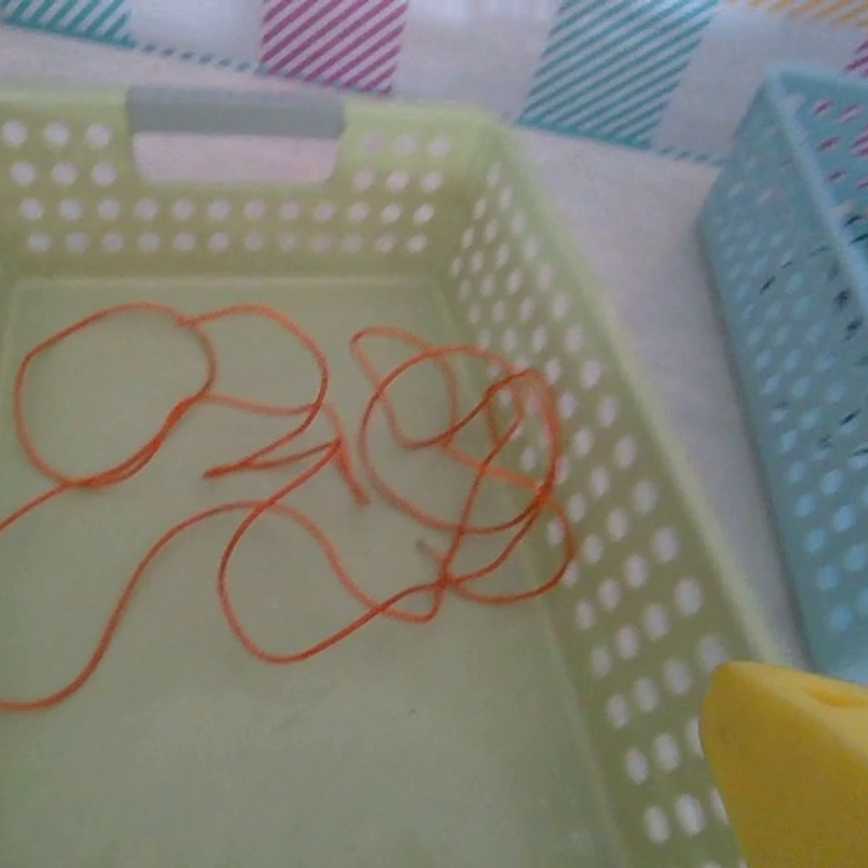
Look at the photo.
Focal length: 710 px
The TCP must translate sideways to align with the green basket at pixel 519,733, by 5.6 cm to the right.
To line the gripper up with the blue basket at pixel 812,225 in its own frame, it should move 18.9 cm to the right and 2.5 cm up.
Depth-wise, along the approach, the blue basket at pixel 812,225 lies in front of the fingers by 22.1 cm.
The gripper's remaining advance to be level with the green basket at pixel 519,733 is 9.0 cm.
